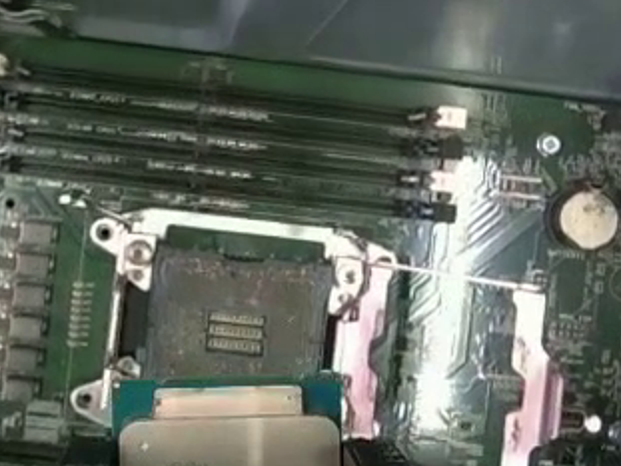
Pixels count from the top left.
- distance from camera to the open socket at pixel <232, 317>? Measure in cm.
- 26.6 centimeters.
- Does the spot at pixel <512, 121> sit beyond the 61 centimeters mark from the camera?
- No.
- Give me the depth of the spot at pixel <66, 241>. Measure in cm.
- 25.8 centimeters.
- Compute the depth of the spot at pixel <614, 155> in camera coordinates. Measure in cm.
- 29.1 centimeters.
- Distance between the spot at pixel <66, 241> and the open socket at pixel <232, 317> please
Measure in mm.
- 61 millimeters.
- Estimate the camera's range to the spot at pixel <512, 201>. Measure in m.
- 0.285 meters.
